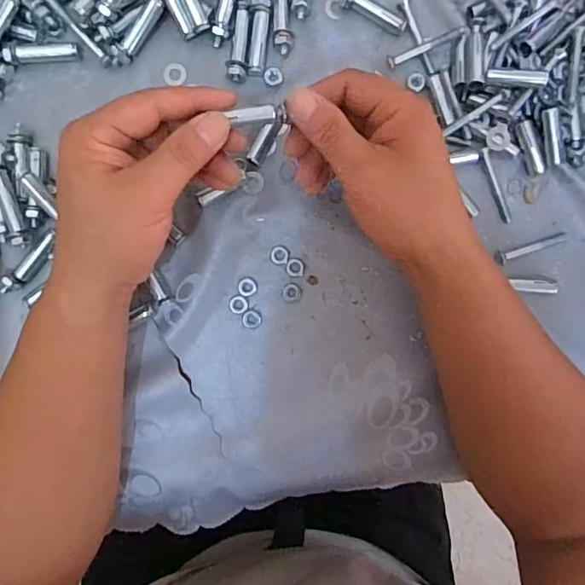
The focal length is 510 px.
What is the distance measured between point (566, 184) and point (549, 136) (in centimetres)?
4.1

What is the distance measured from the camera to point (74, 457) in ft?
1.006

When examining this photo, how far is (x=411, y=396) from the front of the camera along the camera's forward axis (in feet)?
1.220

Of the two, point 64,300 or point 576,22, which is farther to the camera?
point 576,22

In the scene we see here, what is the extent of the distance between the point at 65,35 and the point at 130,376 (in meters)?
0.250

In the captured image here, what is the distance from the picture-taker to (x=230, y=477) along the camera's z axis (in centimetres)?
36.7

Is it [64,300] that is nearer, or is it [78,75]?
[64,300]

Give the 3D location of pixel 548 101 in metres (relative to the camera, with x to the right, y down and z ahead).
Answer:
(0.179, -0.133, 0.353)

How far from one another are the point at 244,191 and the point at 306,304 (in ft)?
0.306

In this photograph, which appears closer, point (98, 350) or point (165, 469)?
point (98, 350)

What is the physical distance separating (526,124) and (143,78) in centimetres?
27.6

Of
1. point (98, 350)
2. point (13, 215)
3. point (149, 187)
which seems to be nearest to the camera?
point (149, 187)

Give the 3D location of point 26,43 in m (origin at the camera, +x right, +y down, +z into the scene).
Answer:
(-0.186, -0.174, 0.354)

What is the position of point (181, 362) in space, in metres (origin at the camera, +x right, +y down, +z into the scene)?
(-0.080, 0.051, 0.366)

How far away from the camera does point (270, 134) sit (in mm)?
361

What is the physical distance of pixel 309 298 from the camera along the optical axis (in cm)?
37.1

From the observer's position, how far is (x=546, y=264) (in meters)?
0.378

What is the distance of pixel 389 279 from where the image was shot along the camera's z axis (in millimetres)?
369

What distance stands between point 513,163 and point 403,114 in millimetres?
135

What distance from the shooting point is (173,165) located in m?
0.268

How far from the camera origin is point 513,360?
30.0cm

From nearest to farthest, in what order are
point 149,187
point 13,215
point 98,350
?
point 149,187 → point 98,350 → point 13,215

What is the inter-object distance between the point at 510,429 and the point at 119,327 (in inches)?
9.78
